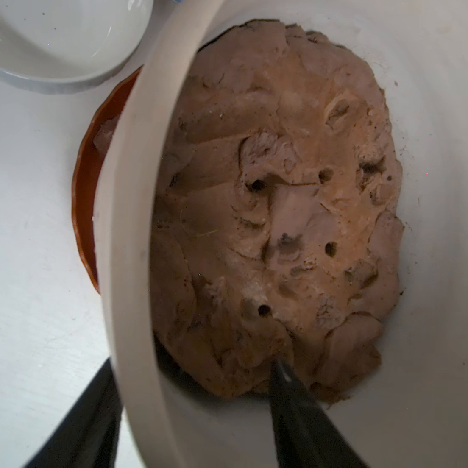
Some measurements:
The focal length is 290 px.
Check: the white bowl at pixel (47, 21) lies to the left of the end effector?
Yes
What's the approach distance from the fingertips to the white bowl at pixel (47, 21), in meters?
0.160
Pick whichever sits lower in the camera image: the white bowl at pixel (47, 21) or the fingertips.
The fingertips
